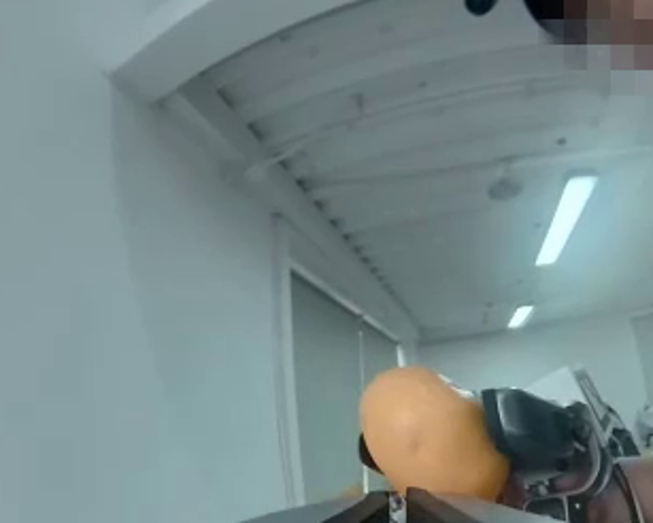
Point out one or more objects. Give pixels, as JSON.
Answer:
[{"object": "food", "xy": [428, 432]}]

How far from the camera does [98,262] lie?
97.3 cm

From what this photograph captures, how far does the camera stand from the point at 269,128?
6.102 ft

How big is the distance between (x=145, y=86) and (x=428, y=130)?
1458 mm

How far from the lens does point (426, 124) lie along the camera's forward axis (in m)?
1.814

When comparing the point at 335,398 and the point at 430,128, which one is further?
the point at 335,398

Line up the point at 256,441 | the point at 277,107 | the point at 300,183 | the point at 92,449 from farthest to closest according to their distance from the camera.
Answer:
the point at 300,183
the point at 277,107
the point at 256,441
the point at 92,449

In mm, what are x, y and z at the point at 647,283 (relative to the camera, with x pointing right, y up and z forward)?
(4585, -67, 3302)

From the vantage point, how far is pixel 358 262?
3.071 meters

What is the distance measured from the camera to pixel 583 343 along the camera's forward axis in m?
3.817

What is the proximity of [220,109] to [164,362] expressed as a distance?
1214mm

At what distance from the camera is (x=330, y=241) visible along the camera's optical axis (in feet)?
8.579

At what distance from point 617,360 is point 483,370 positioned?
2.204 m

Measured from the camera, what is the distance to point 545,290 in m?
3.640

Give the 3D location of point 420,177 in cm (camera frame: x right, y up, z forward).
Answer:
(63.4, 60.2, 219.8)

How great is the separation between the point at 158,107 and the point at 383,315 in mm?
3069

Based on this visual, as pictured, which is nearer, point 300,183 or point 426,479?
point 426,479

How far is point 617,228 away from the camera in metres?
2.395
